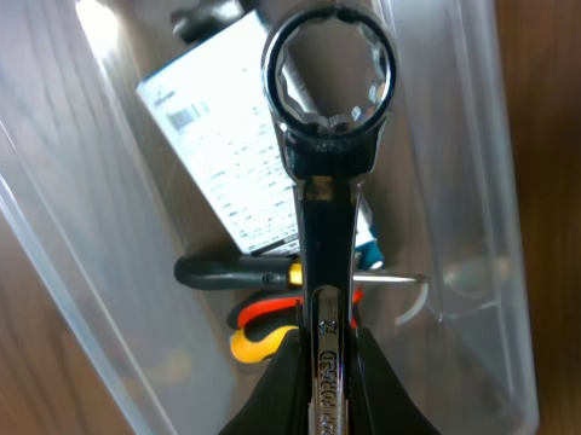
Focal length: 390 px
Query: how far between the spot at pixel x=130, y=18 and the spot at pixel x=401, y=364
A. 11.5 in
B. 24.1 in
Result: A.
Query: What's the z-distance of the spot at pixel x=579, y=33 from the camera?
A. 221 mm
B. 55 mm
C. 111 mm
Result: A.
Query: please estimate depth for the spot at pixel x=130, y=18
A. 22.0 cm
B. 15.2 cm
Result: A.
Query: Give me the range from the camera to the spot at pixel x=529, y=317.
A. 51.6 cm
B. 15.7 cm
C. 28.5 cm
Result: C.
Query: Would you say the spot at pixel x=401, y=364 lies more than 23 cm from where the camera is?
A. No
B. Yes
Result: B.
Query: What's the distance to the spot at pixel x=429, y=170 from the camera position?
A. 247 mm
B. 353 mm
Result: A.
